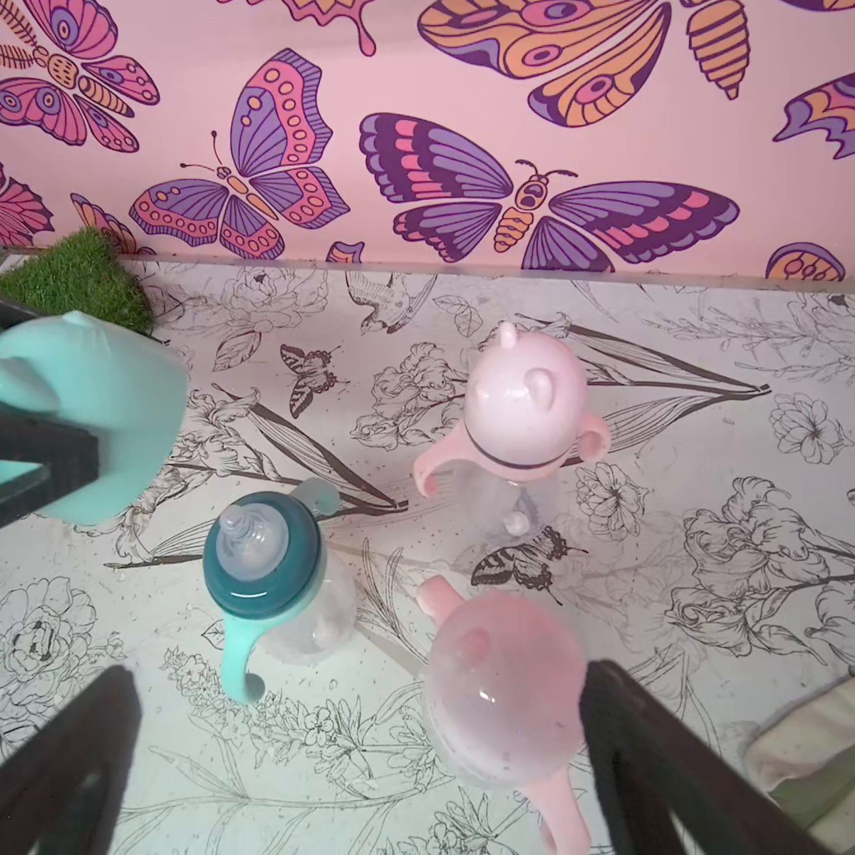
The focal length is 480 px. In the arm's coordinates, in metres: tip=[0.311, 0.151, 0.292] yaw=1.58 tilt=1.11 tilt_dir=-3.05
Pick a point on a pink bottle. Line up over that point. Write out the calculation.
Pink bottle: at (504, 669)
Where the gripper would land: (428, 770)
Offset right in the image ≈ 0.039 m
Offset up in the image ≈ 0.022 m
Image right, in the arm's axes = (cos(yaw), sin(yaw)) = (cos(1.58), sin(1.58)) = (-0.009, 1.000)
Image up, in the arm's axes = (-sin(yaw), cos(yaw)) = (-1.000, -0.009)
Move = offset right · image right + offset up · image up = 0.039 · (-0.009, 1.000) + 0.022 · (-1.000, -0.009) = (-0.022, 0.039) m
Goal = tip + move = (0.311, 0.151) + (-0.022, 0.039) = (0.289, 0.190) m
Length of the move = √((-0.022)² + 0.039²) = 0.045 m
Already lined up (within 0.02 m)? 0.045 ≥ 0.02, so no
